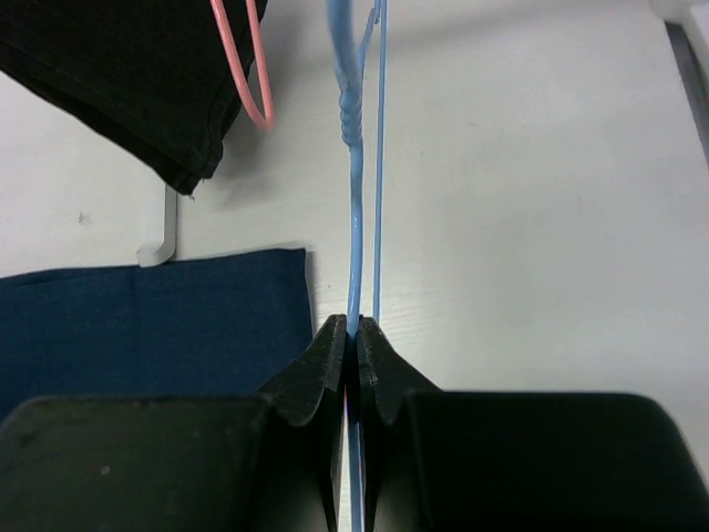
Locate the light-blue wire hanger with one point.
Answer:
(353, 222)

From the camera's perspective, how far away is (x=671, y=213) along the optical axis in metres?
0.36

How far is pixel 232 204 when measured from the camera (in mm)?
453

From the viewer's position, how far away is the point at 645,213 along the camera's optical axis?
36.0 centimetres

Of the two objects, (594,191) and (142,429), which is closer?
(142,429)

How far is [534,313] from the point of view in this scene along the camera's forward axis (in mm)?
365

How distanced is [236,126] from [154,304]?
0.674ft

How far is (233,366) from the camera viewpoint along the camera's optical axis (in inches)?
15.94

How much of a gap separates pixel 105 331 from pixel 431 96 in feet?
1.32

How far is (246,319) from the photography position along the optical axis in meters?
0.41

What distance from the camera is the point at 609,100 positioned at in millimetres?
386

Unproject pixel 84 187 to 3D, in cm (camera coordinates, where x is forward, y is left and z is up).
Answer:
(50.4, 31.0, 8.9)

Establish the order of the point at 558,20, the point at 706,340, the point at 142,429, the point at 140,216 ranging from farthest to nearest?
1. the point at 140,216
2. the point at 558,20
3. the point at 706,340
4. the point at 142,429

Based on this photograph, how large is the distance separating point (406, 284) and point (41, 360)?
381mm

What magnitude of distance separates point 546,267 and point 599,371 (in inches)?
3.63

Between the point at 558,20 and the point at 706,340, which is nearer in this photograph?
the point at 706,340

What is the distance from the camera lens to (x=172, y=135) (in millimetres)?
343

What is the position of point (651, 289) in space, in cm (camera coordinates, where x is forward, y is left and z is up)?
(34.8, -24.3, -2.1)
